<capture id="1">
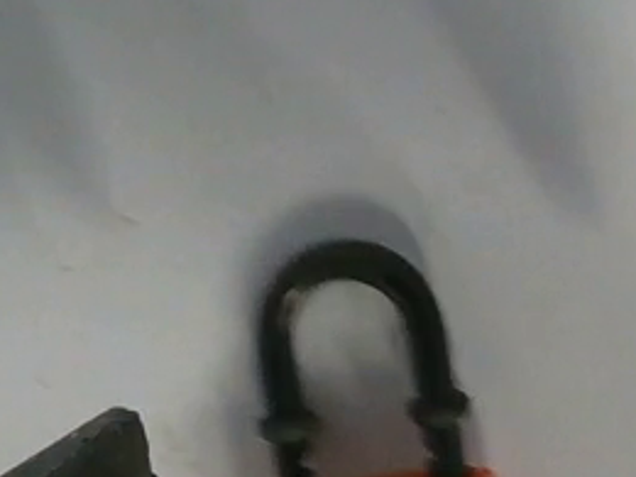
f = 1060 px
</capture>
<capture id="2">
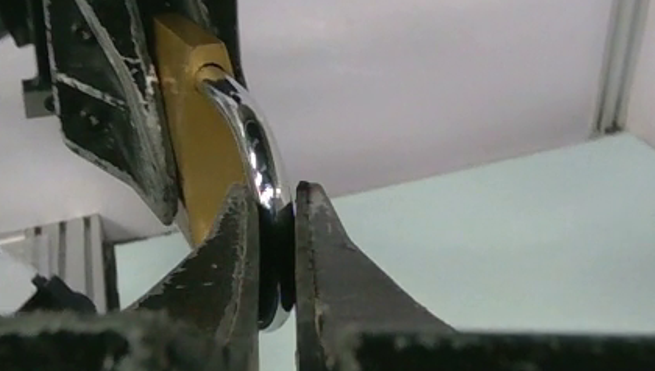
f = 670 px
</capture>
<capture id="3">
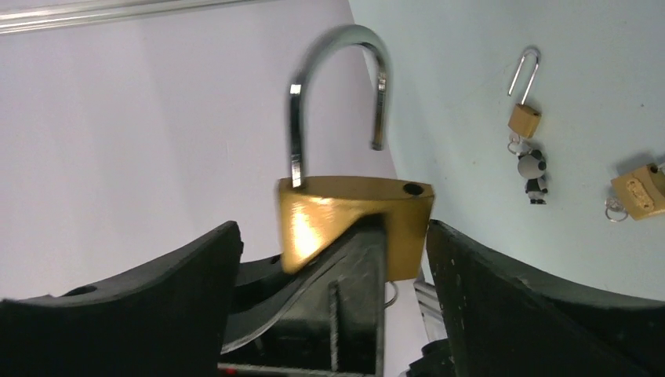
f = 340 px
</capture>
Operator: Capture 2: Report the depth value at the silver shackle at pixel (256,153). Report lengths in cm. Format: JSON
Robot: {"result_cm": 13.2}
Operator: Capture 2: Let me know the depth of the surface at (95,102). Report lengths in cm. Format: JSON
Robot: {"result_cm": 20.3}
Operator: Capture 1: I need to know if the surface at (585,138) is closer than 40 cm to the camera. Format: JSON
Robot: {"result": true}
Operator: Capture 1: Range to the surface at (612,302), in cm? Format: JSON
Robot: {"result_cm": 17.3}
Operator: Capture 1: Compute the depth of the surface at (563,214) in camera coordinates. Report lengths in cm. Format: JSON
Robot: {"result_cm": 17.1}
